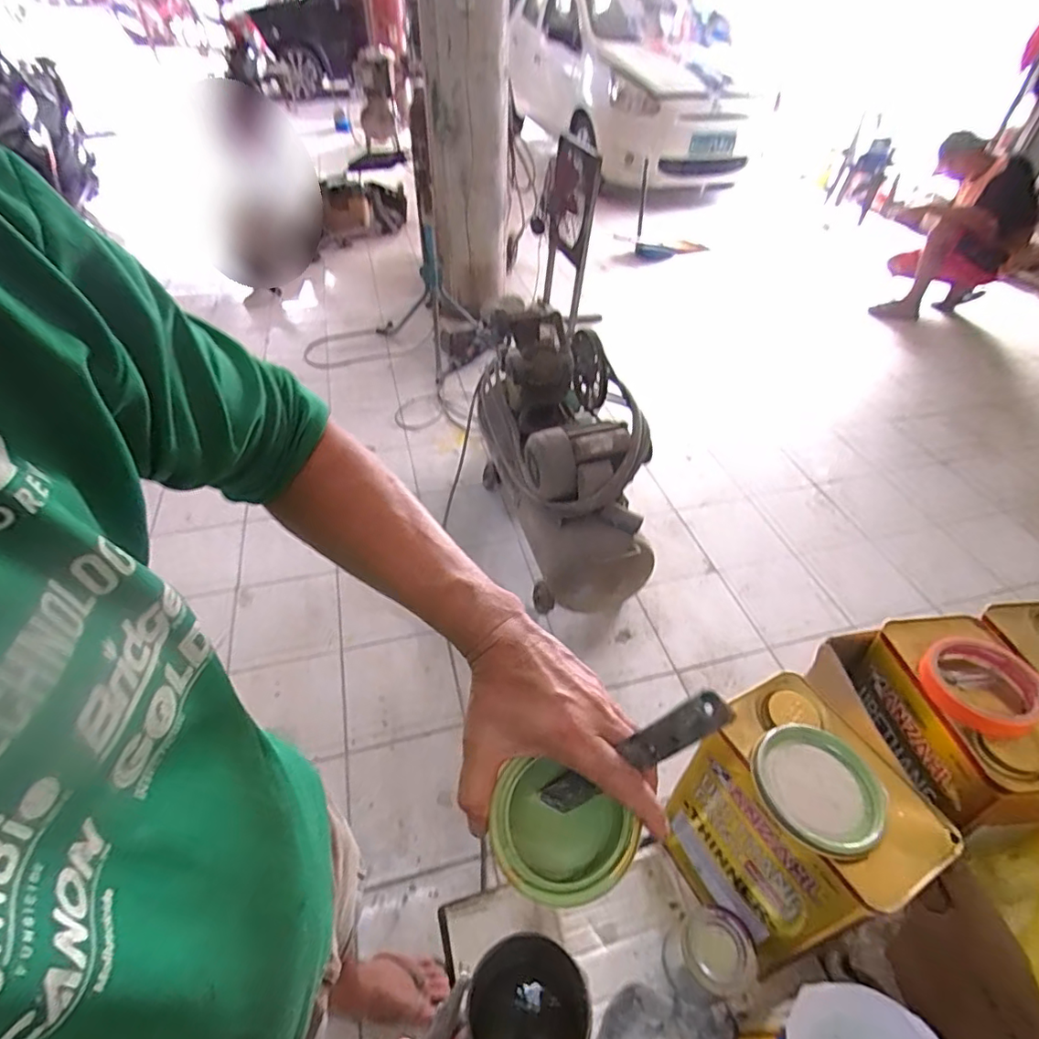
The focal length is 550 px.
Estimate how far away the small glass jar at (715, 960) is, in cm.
51.3
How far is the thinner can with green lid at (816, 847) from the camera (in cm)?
50.1
